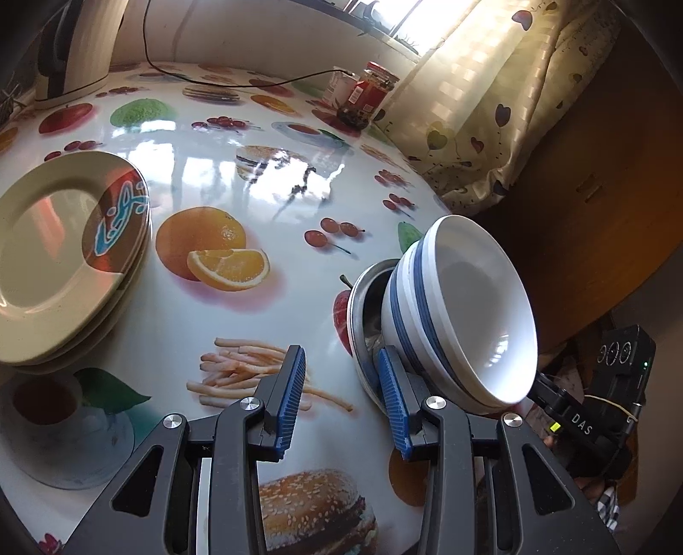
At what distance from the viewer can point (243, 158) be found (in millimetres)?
224

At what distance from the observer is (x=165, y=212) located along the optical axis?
0.15m

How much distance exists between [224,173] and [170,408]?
0.19 metres

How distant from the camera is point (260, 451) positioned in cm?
6.3

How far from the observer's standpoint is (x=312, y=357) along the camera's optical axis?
154mm

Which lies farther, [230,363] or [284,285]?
[284,285]

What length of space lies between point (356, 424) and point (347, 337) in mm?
59

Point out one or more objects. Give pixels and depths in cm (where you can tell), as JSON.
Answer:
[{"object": "plates", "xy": [56, 261]}, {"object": "metal dish", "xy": [363, 308], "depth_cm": 14.6}, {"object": "bowls", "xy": [461, 316], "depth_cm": 16.0}, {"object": "table", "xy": [265, 171], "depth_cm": 22.9}]

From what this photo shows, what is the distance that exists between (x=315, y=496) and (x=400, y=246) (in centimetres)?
23.7

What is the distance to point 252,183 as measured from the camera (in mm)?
211

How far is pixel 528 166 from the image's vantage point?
76.9 cm

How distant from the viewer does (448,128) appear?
0.50m

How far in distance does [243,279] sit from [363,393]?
0.11 metres

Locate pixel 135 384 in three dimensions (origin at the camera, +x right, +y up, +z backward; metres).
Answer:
(-0.102, -0.049, -0.094)

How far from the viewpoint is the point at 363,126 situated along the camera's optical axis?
0.43m

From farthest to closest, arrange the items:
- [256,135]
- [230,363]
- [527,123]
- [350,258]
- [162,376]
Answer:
[527,123] > [256,135] > [350,258] > [230,363] > [162,376]

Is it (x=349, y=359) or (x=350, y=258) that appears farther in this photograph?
(x=350, y=258)

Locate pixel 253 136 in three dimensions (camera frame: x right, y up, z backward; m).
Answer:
(-0.100, 0.173, -0.256)
